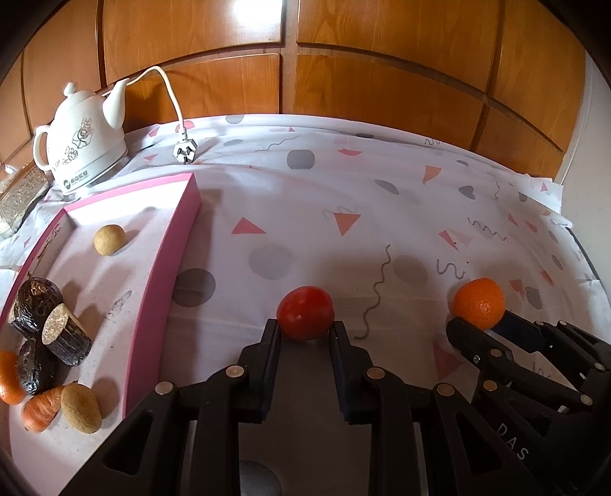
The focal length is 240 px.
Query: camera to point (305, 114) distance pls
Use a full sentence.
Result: The camera is separated from point (305, 114) by 346 millimeters.
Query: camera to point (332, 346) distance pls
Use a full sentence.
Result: The camera is separated from point (332, 346) by 106 millimeters.
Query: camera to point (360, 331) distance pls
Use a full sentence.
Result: The camera is separated from point (360, 331) by 129 millimeters.
